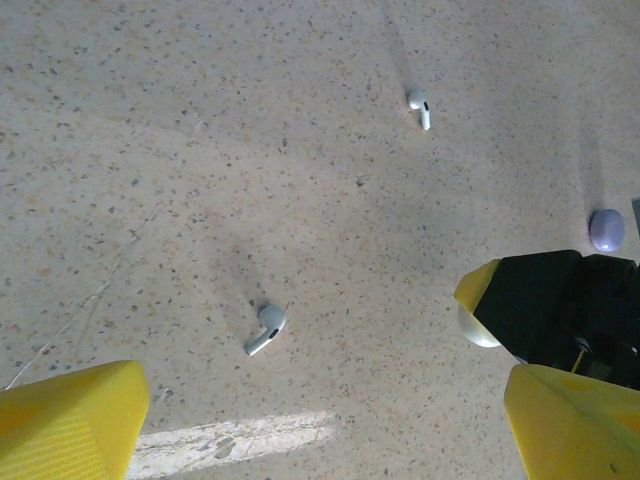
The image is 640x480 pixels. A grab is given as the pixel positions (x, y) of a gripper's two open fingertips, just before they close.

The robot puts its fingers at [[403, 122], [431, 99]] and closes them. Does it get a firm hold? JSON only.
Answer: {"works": true}

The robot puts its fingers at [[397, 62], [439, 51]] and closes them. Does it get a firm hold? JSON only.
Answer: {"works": false, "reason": "misses"}

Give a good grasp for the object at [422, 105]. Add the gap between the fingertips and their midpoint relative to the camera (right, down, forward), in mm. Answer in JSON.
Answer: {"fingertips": [[402, 117], [429, 95]], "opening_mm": 37, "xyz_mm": [77, -106, 310]}

